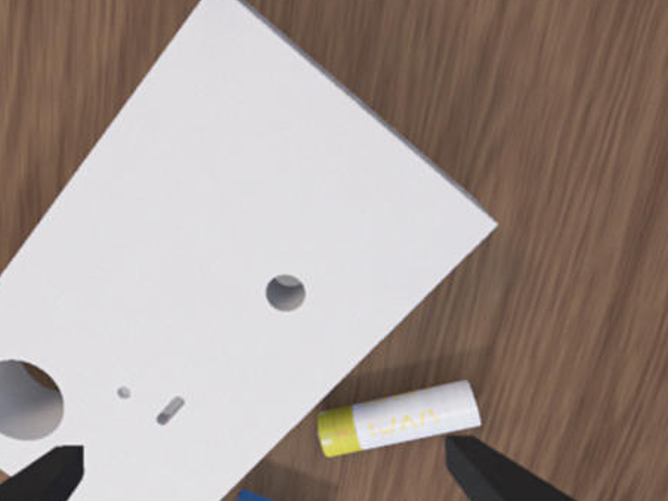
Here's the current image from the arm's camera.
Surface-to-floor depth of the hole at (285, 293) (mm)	24 mm
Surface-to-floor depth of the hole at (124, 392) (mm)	3 mm
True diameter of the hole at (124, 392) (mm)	6 mm
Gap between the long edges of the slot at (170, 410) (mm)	5 mm
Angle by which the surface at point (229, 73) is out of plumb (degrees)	90 degrees
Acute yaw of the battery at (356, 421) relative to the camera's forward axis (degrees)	74 degrees
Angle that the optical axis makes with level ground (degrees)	71 degrees
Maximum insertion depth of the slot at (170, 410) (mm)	7 mm
